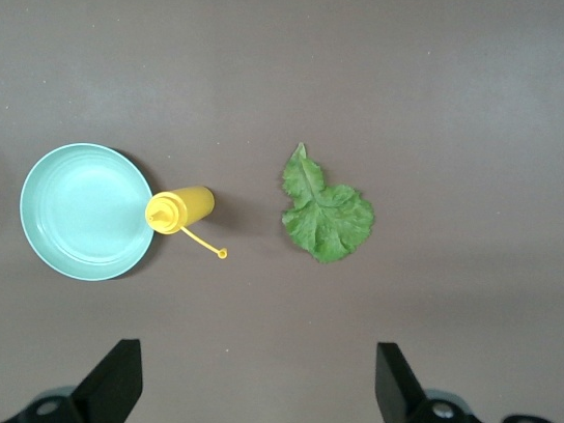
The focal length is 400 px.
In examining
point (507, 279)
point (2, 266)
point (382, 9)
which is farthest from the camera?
point (2, 266)

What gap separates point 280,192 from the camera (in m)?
0.578

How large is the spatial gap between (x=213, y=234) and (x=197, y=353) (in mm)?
187

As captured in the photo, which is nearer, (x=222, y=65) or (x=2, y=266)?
(x=222, y=65)

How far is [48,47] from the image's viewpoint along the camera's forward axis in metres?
0.571

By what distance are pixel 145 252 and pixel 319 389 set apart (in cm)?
33.2

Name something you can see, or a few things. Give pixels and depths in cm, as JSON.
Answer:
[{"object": "mint-green plate", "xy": [84, 213], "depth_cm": 59.4}, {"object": "yellow squeeze bottle", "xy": [184, 210], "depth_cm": 44.8}, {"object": "green lettuce leaf", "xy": [325, 215], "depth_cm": 57.0}]

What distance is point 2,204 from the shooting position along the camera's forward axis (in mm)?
607

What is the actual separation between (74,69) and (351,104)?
399 millimetres

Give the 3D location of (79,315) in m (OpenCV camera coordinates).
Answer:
(-0.313, 0.161, 0.623)

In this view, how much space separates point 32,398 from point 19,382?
0.034 meters

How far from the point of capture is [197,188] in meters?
0.552

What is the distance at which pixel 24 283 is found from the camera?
0.621 m

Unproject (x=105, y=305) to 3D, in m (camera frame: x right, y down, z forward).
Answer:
(-0.270, 0.143, 0.618)

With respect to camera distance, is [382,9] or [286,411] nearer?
[382,9]

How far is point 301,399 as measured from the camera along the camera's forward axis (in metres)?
0.618

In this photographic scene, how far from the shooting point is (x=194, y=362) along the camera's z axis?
62.1 centimetres

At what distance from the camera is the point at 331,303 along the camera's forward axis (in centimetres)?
59.5
